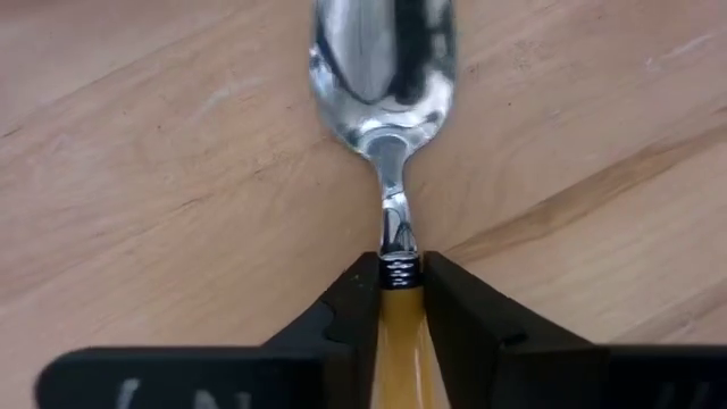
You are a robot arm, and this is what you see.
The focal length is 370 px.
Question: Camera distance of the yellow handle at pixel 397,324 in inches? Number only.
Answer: 3.9

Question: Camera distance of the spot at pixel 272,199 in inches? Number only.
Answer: 4.4

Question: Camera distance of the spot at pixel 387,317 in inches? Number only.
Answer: 3.9

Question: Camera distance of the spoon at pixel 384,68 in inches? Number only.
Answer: 4.0

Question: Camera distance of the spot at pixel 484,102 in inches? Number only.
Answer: 4.5

